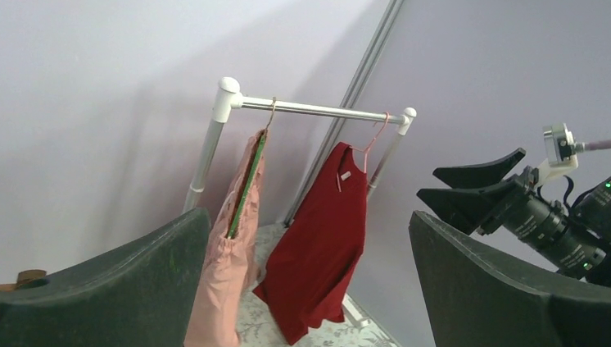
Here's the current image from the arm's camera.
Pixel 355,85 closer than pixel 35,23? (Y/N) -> N
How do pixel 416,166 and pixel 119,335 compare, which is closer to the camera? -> pixel 119,335
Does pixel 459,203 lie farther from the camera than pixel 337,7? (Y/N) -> N
